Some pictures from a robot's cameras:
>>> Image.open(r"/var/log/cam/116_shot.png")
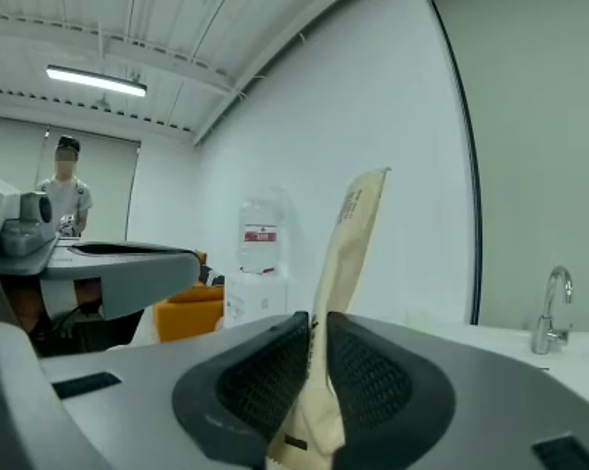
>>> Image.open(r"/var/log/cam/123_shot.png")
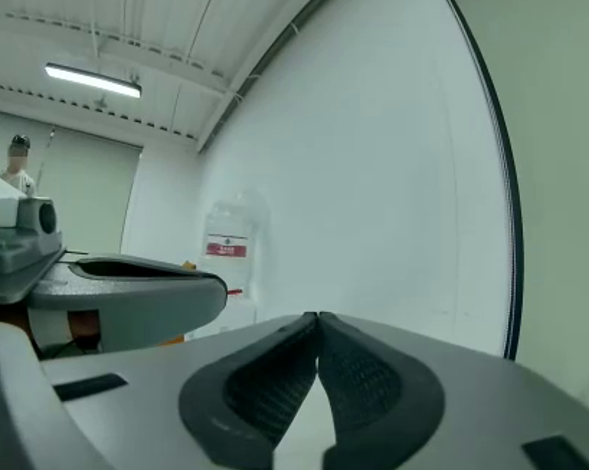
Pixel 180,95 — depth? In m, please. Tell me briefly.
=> The depth of pixel 180,95 is 2.52 m.
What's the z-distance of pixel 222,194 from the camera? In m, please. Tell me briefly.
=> The range from the camera to pixel 222,194 is 2.03 m.
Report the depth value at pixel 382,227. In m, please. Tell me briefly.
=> Relative to the camera, pixel 382,227 sits at a depth of 0.55 m.
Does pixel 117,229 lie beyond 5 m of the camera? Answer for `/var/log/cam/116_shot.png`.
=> no
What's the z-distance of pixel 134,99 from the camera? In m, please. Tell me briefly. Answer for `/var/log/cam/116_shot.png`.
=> Pixel 134,99 is at a depth of 2.69 m.
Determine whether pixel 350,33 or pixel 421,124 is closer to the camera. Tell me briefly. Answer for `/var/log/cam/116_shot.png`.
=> Between pixel 350,33 and pixel 421,124, the one more in the foreground is pixel 421,124.
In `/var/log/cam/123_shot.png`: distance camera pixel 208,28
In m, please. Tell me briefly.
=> Seen from the camera, pixel 208,28 lies at a depth of 1.45 m.
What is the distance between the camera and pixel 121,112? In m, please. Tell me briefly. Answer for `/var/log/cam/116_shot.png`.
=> Pixel 121,112 is at a depth of 3.04 m.
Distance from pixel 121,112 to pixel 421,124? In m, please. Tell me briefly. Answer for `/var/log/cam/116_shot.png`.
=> Pixel 421,124 and pixel 121,112 sit about 4.67 m from each other.
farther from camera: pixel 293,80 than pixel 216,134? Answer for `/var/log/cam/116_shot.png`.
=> no
